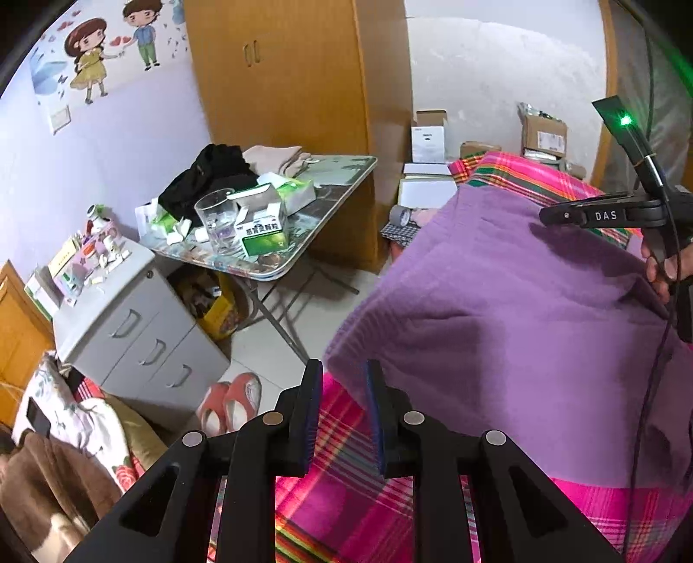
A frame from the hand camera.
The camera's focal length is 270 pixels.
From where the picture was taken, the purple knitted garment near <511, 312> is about 172 mm away.
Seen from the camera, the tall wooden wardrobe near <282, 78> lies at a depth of 675 mm.
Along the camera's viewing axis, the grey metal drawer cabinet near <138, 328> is 591 mm out.
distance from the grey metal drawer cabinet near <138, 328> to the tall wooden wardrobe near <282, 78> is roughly 930 mm
